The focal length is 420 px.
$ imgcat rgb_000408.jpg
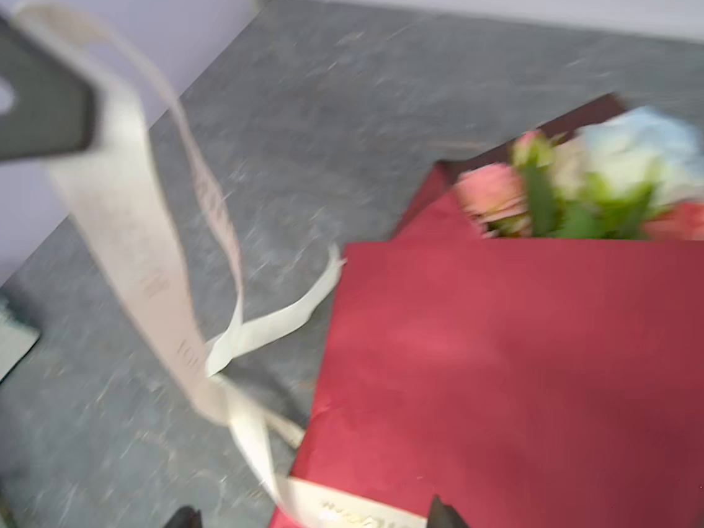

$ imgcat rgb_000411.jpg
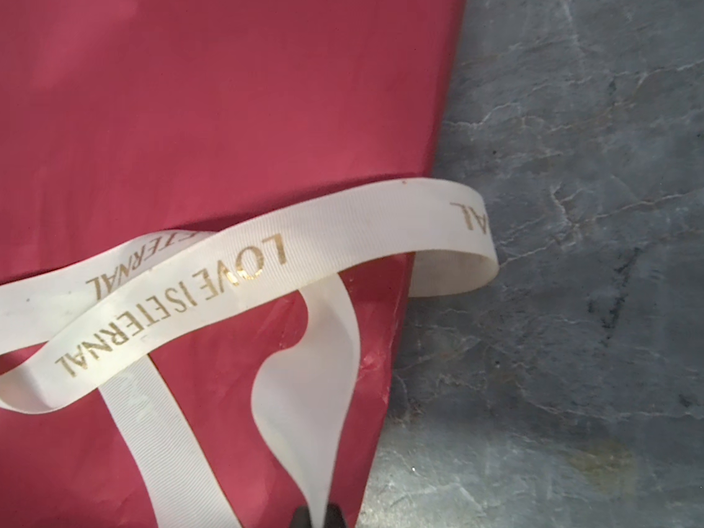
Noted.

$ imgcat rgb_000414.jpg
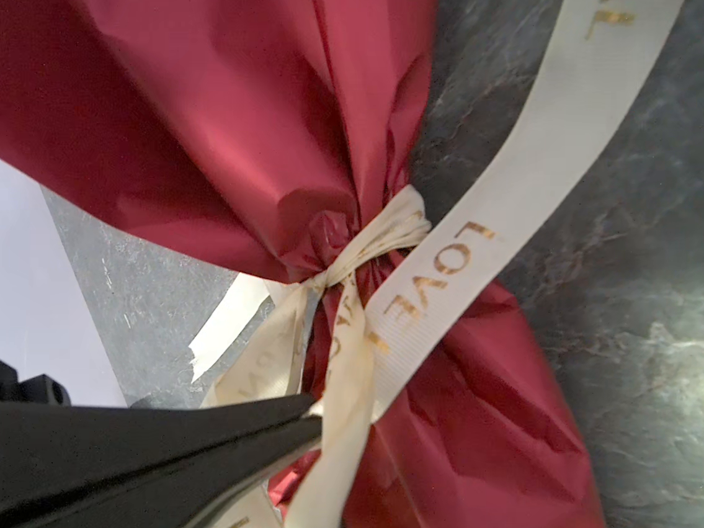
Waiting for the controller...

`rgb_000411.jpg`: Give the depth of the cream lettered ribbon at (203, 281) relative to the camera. I'd estimate 12.2 centimetres.
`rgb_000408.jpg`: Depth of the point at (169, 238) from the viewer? Roughly 12.2 centimetres.
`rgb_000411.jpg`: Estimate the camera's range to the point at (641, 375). It's roughly 15.9 centimetres from the lens.
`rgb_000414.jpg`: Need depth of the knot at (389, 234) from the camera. Close to 12.8 centimetres.
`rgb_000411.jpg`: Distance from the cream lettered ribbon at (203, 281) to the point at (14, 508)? Estimated: 11.2 centimetres.
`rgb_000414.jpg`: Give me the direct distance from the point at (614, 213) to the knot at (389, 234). My estimate is 6.1 centimetres.
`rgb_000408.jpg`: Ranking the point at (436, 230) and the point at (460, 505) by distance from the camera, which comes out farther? The farther one is the point at (436, 230).
